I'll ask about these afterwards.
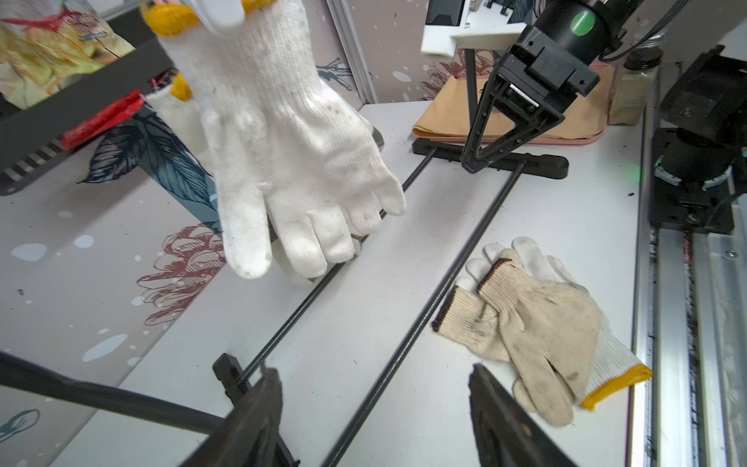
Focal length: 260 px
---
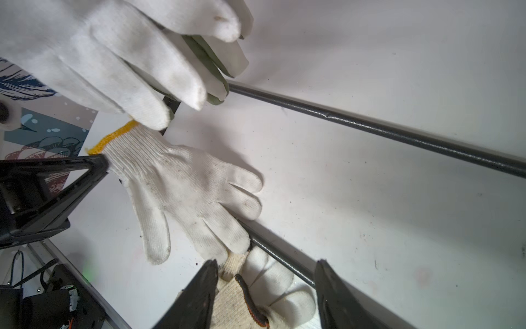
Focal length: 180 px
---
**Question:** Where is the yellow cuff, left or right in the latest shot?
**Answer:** left

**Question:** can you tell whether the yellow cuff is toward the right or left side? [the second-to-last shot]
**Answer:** right

